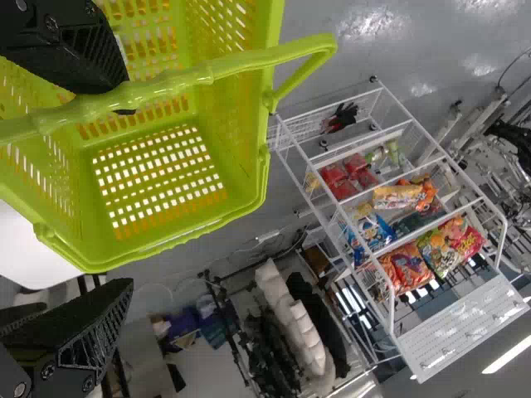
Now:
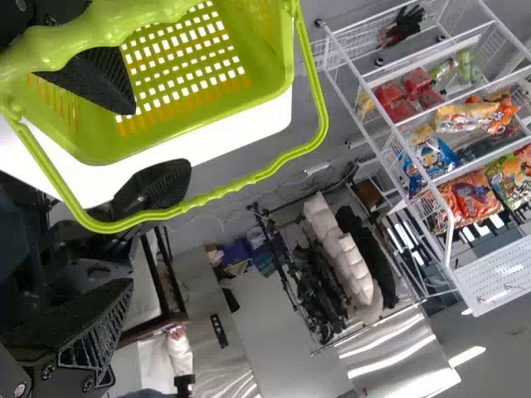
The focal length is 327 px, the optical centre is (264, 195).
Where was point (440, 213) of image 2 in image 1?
[382, 283]
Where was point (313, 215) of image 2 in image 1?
[264, 283]
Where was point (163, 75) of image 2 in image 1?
[154, 184]
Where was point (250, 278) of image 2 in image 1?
[198, 350]
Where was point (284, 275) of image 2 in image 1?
[235, 347]
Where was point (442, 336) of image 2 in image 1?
out of view
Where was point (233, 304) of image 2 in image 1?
[178, 382]
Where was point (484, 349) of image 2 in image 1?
out of view
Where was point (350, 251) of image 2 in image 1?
[301, 319]
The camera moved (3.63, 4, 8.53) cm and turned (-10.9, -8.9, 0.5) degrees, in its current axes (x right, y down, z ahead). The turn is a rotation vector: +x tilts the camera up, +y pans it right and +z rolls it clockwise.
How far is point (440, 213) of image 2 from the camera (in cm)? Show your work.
Same point in image 1: (382, 283)
Lens distortion: small
Corrected for the turn = (382, 283) rotated by (10.9, 8.9, -0.5) degrees = (439, 221)
Parallax in y = 221 - 213 = 8 px, too small to triangulate
Depth by eye: about 136.2 cm
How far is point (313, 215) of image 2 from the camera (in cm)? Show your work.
Same point in image 1: (264, 283)
Lens distortion: small
Corrected for the turn = (264, 283) rotated by (10.9, 8.9, -0.5) degrees = (315, 219)
Parallax in y = 219 - 215 = 4 px, too small to triangulate
Depth by eye: about 329.6 cm
